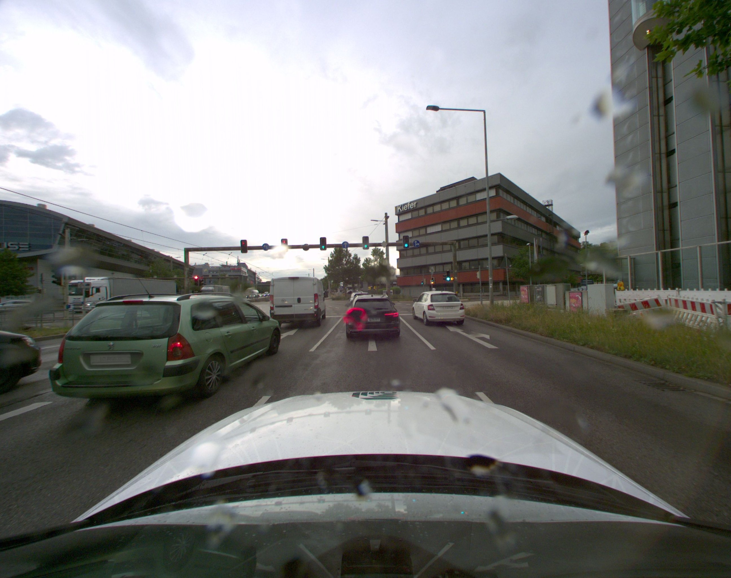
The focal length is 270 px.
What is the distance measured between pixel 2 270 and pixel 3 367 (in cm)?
5933

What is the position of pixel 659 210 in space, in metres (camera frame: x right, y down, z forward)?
(18.96, -4.94, 17.93)

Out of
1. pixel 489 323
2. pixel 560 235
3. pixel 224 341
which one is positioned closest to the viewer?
pixel 224 341

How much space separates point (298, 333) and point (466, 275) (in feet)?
145

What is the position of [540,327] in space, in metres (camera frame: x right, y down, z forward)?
(5.33, 1.25, 8.56)

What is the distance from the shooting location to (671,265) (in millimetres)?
17965

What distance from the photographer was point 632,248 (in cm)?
1943

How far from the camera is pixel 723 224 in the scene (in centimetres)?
1490

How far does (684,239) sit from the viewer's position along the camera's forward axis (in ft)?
53.6

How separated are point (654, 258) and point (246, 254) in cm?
2883

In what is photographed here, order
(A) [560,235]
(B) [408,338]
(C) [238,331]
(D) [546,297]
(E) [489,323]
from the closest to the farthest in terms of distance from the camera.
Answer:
(C) [238,331] → (B) [408,338] → (E) [489,323] → (D) [546,297] → (A) [560,235]

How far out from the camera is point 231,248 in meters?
22.2

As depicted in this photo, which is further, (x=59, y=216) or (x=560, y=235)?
(x=560, y=235)

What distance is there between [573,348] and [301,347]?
22.4 feet

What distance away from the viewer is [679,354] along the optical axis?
4910mm

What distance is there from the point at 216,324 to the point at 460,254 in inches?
1980

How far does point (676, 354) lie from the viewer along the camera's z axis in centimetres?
491

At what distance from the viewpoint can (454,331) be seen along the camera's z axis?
1104cm

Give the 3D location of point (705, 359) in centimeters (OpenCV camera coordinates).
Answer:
(550, 117, 449)

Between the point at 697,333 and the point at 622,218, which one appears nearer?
the point at 697,333

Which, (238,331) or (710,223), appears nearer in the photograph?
(238,331)

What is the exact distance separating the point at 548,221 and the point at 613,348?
71.4 m

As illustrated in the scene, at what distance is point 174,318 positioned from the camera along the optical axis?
11.9 ft
